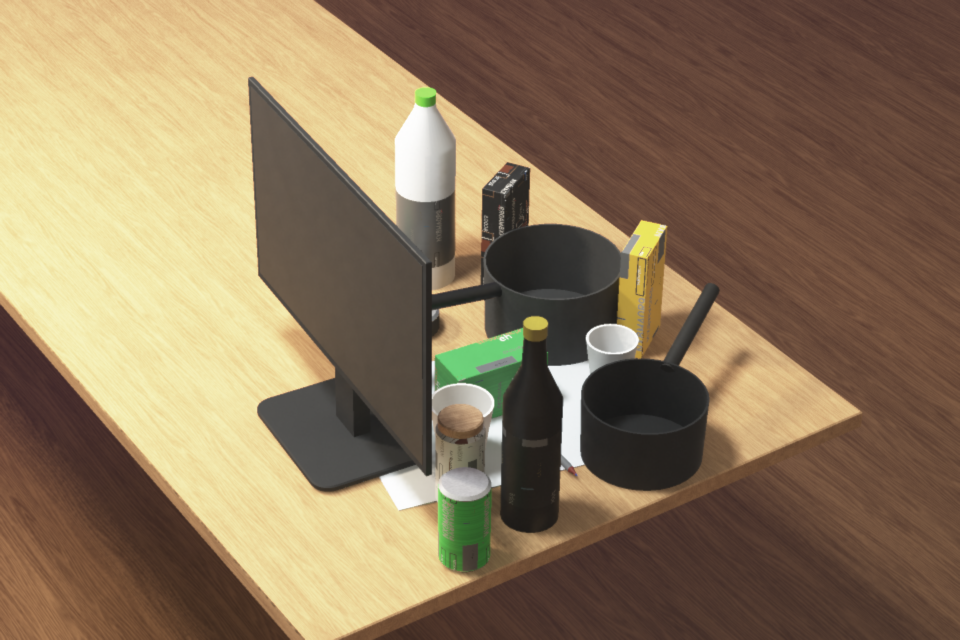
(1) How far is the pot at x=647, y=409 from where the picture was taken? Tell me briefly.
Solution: Its depth is about 3.04 metres.
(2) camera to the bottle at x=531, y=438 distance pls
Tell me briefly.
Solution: That's 2.76 metres.
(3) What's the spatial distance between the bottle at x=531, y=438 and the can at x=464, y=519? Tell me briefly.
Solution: About 0.13 metres apart.
